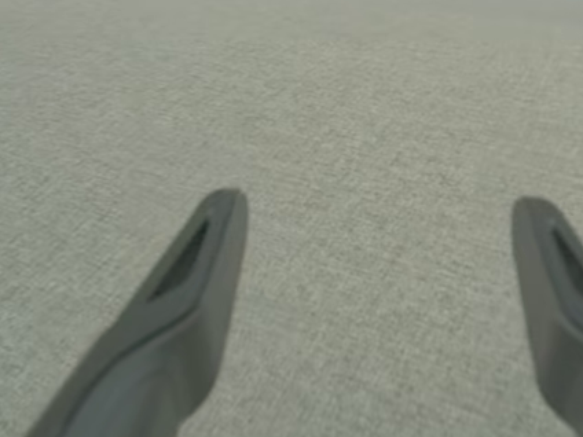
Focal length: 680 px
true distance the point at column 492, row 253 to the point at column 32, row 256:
14.8 cm
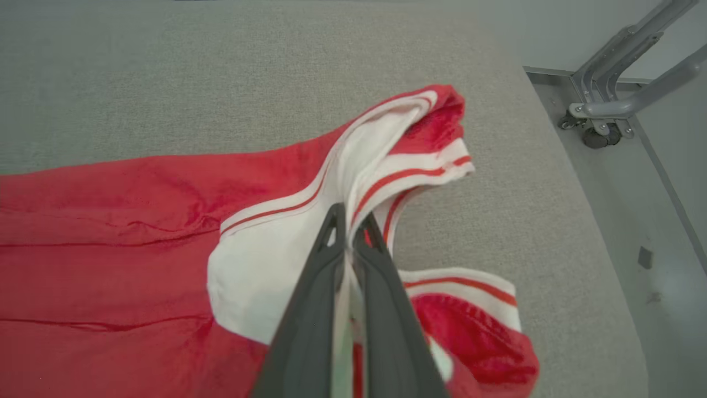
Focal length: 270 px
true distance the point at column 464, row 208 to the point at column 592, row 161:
75.3 cm
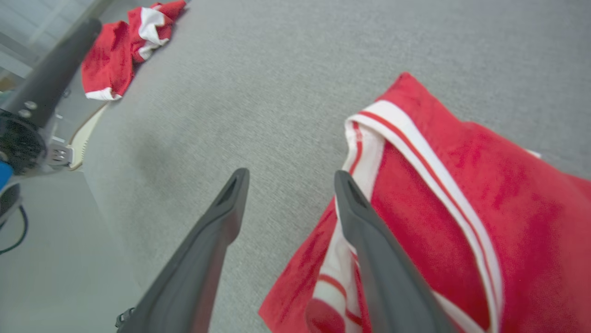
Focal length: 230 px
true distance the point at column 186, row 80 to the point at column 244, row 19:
11.7 cm
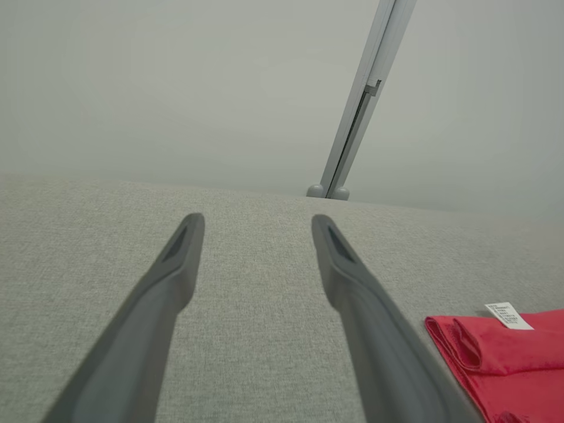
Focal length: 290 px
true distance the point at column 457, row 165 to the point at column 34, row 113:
98.9 cm
